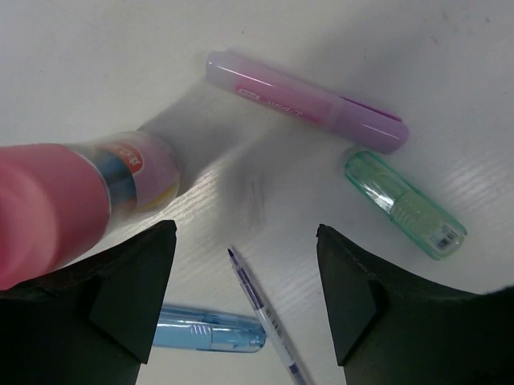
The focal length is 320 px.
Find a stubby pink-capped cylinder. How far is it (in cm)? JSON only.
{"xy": [73, 201], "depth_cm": 9.7}
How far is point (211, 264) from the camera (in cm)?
21.4
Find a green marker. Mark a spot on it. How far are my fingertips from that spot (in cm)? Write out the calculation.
Where the fingertips would meet: pixel (244, 230), depth ≈ 14.9 cm
Green marker: pixel (405, 204), depth ≈ 18.4 cm
Ahead = object depth − fingertip depth = 18.4 − 14.9 = 3.5 cm
Right of the fingertips ≈ 9.3 cm
Down from the fingertips ≈ -1.1 cm
Distance = √(ahead² + right² + down²) = √(3.5² + 9.3² + (-1.1)²) = 10.0 cm
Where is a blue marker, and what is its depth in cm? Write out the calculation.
Pixel: (210, 329)
Opposite edges: (208, 350), (212, 310)
Size in pixels = √((212 − 208)² + (350 − 310)²) = 40 px
Actual size ≈ 2.6 cm
Distance = focal length × actual size / size in pixels = 320 × 2.6 / 40 = 20.8 cm
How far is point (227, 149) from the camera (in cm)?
19.7
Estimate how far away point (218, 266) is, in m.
0.214
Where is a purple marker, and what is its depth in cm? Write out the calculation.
Pixel: (305, 99)
Opposite edges: (207, 61), (405, 142)
Size in pixels = √((405 − 207)² + (142 − 61)²) = 214 px
Actual size ≈ 11.6 cm
Distance = focal length × actual size / size in pixels = 320 × 11.6 / 214 = 17.3 cm
